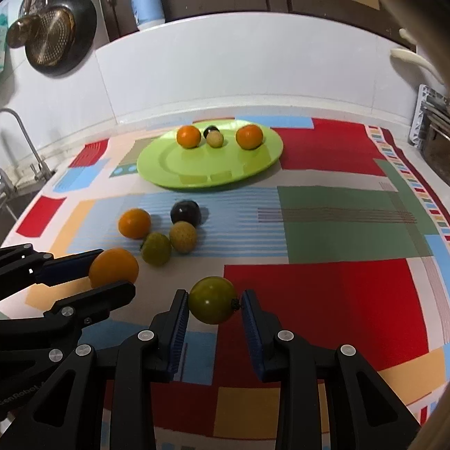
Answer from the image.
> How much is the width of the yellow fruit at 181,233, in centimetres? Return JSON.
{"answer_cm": 2.4}
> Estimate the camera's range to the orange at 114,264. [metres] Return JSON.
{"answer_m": 0.128}
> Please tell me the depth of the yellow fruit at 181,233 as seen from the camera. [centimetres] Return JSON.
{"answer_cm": 18.4}
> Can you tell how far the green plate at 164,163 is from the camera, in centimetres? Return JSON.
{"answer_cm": 30.2}
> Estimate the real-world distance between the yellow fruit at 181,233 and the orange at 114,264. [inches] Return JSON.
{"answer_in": 2.8}
